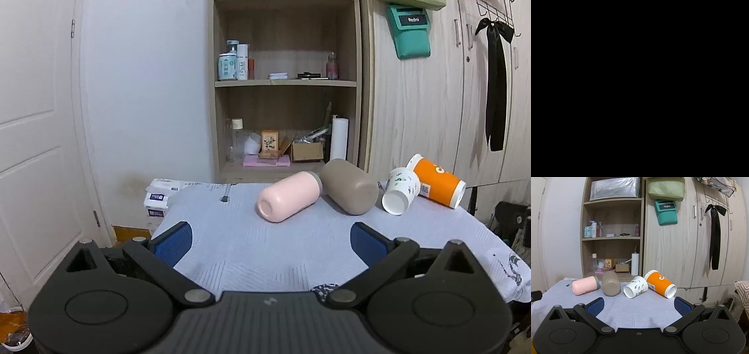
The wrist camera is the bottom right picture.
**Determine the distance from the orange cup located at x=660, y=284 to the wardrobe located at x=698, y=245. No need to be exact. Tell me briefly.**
About 513 millimetres apart.

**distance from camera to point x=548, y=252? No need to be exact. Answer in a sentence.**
That's 1072 millimetres.

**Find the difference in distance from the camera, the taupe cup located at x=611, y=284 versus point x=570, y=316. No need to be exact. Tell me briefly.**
318 millimetres more distance.

